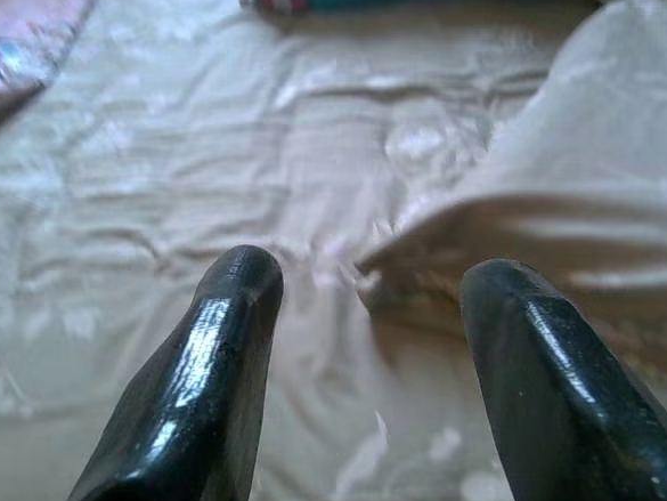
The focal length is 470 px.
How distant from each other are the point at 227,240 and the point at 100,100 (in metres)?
0.380

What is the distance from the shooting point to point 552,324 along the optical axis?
0.068m

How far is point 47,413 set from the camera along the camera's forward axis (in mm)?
380

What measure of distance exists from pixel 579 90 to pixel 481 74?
236 millimetres

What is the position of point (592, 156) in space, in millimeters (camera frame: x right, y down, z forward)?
(237, -86, 417)

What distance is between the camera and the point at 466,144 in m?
0.615

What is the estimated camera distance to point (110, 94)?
0.717m

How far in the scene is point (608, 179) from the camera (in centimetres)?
39.0

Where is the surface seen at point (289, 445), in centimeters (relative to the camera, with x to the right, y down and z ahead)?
(-3.5, 15.2, 35.8)

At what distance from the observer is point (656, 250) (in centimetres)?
33.0

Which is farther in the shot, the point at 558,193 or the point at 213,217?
the point at 213,217

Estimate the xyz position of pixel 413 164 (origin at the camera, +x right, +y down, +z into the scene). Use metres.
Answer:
(0.102, -0.109, 0.591)

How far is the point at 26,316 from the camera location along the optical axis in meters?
0.445

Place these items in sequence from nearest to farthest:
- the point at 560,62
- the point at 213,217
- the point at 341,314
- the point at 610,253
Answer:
the point at 610,253 → the point at 341,314 → the point at 213,217 → the point at 560,62

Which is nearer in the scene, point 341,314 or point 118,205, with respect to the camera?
point 341,314

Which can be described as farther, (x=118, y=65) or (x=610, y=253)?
(x=118, y=65)

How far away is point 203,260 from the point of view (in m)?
0.487

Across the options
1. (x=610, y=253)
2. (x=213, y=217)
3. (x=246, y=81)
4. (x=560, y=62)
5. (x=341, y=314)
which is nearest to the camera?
(x=610, y=253)

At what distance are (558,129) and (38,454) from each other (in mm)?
544

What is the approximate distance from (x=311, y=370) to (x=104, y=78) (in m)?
0.627

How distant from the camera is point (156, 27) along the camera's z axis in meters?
0.857

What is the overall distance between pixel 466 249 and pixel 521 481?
13.23 inches

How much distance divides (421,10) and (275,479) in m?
0.840
